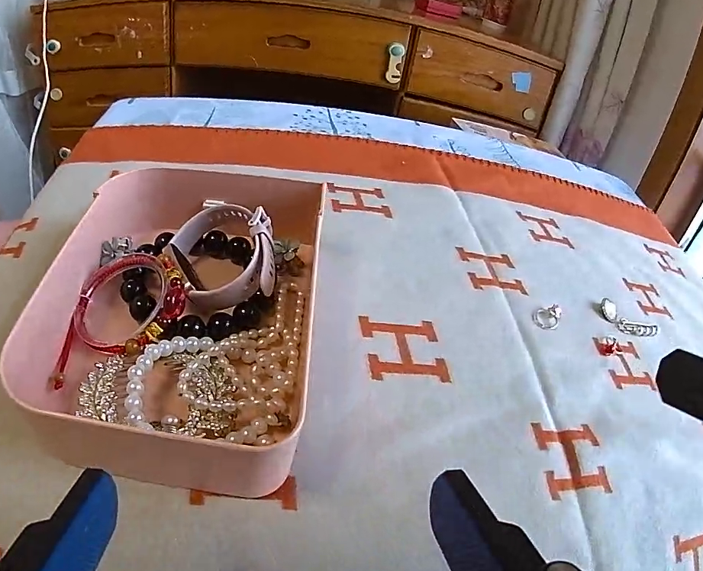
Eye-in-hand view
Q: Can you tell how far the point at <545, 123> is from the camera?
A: The point at <545, 123> sits about 99.6 cm away.
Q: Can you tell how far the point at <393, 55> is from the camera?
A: The point at <393, 55> sits about 91.0 cm away.
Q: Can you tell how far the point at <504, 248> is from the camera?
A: The point at <504, 248> sits about 35.9 cm away.
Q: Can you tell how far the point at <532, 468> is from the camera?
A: The point at <532, 468> sits about 21.7 cm away.
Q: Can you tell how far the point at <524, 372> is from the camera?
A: The point at <524, 372> sits about 26.5 cm away.
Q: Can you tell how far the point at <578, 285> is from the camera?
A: The point at <578, 285> sits about 34.8 cm away.
